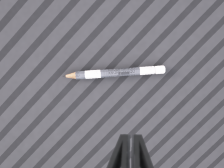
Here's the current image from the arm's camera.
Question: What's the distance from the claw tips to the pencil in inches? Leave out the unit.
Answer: 4.6

